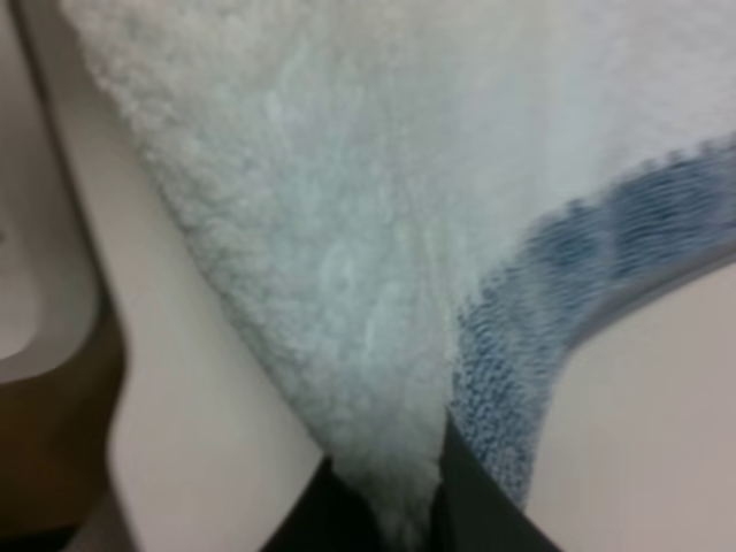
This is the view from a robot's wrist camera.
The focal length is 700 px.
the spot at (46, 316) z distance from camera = 271 mm
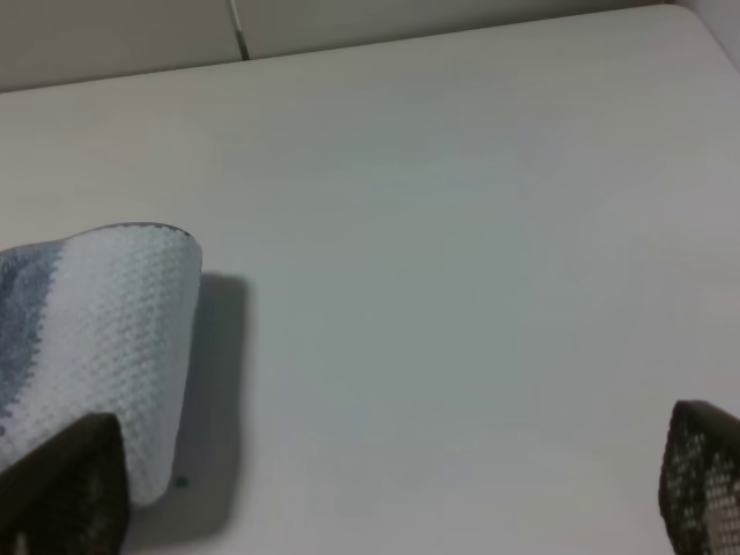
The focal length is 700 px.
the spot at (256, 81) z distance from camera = 641 mm
